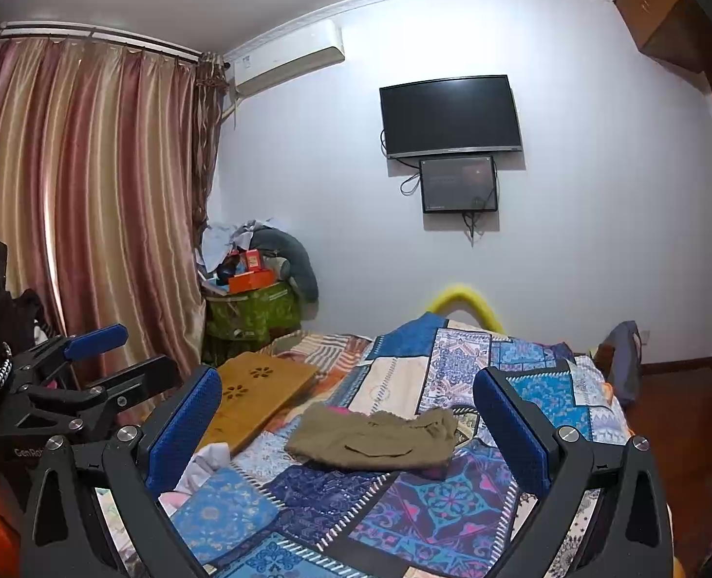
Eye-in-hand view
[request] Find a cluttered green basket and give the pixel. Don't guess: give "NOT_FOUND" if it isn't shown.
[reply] column 252, row 310
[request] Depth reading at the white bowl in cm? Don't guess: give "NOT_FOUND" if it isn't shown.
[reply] NOT_FOUND
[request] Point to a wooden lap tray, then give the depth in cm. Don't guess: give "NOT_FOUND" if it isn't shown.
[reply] column 252, row 392, 82.7 cm
